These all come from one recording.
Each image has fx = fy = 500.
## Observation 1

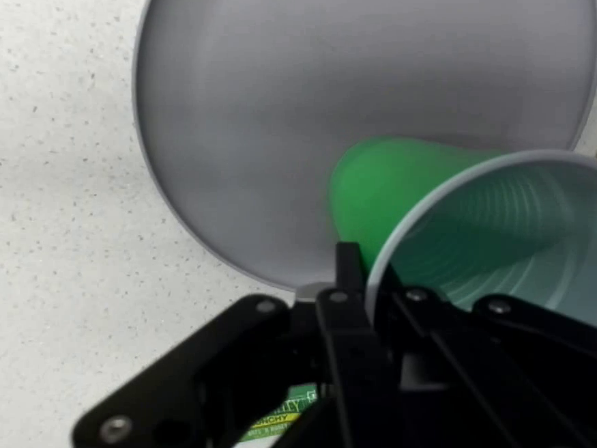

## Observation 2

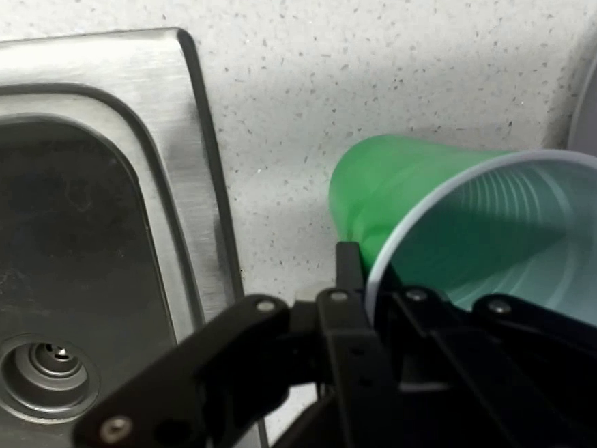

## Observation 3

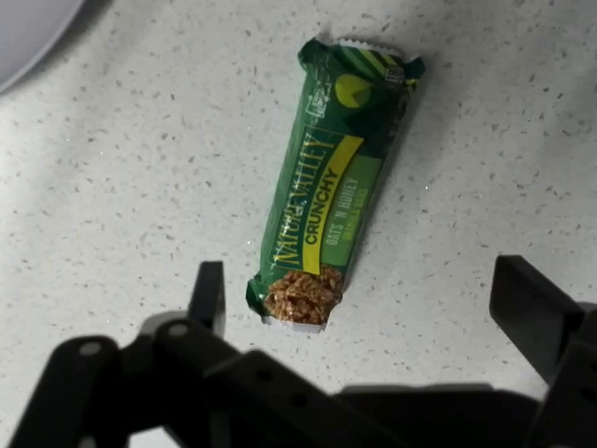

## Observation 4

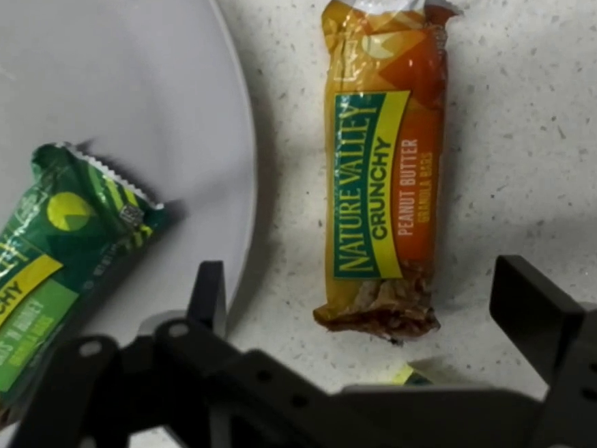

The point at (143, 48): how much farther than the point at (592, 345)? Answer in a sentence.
Compared with the point at (592, 345), the point at (143, 48) is farther from the lens by 7.8 centimetres.
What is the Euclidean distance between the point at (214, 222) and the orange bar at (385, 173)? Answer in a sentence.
The segment joining the point at (214, 222) and the orange bar at (385, 173) has a length of 6.9 centimetres.
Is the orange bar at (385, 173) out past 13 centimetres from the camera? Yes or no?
yes
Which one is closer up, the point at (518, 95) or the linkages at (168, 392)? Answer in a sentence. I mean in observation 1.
Comparing how far the point at (518, 95) and the linkages at (168, 392) are from the camera, the nearer is the linkages at (168, 392).
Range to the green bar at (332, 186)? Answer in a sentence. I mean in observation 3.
Relative to the camera, the green bar at (332, 186) sits at a depth of 20.8 centimetres.
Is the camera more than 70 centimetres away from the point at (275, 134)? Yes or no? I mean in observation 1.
no
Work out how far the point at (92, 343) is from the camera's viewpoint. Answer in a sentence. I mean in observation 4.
From the lens, the point at (92, 343) is about 10.4 centimetres away.
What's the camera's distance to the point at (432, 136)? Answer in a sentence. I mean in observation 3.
From where the picture was taken, the point at (432, 136) is about 22.9 centimetres away.
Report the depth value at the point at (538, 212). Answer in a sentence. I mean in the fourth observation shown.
The distance from the camera to the point at (538, 212) is 21.0 centimetres.
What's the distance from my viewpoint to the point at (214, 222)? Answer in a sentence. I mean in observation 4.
The estimated depth of the point at (214, 222) from the camera is 19.6 centimetres.
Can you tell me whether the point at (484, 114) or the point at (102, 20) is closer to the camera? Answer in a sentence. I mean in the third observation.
For the point at (484, 114) versus the point at (102, 20), closer to the camera is the point at (102, 20).
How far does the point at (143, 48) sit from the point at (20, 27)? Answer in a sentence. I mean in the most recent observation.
The straight-line distance between the point at (20, 27) and the point at (143, 48) is 4.5 centimetres.
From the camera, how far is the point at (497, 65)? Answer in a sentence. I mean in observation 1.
From the look of it, the point at (497, 65) is 30.0 centimetres from the camera.
